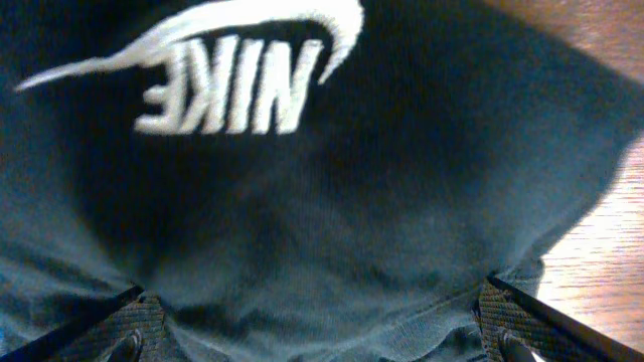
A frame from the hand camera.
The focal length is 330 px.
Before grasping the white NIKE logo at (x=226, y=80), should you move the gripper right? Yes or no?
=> No.
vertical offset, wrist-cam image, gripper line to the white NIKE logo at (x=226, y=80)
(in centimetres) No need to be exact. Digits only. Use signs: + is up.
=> 6
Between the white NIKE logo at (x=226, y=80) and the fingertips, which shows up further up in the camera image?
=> The white NIKE logo at (x=226, y=80).
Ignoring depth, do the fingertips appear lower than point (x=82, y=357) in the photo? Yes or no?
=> No.
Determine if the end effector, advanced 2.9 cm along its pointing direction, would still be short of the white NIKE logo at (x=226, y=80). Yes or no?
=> No.
